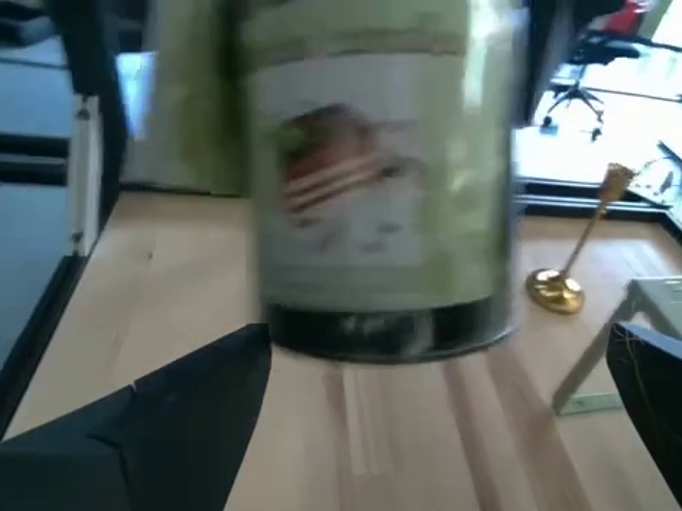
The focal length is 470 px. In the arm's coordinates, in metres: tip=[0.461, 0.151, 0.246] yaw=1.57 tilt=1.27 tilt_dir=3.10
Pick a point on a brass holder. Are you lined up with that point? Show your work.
Brass holder: pixel (555, 290)
Spot straight below the gripper: (450, 338)
Gap right in the picture: about 0.191 m
Gap up in the picture: about 0.312 m
Picture right, in the arm's axes = (cos(yaw), sin(yaw)) = (cos(1.57), sin(1.57)) = (0.001, 1.000)
Picture up, in the arm's axes = (-sin(yaw), cos(yaw)) = (-1.000, 0.001)
Move = gap right * picture right + gap up * picture up = 0.191 * (0.001, 1.000) + 0.312 * (-1.000, 0.001) = (-0.312, 0.191) m
New position = tip + move = (0.461, 0.151) + (-0.312, 0.191) = (0.149, 0.342) m
Length of the move = sqrt((-0.312)^2 + 0.191^2) = 0.366 m
Lined up (within 0.02 m)? 0.366 >= 0.02, so no
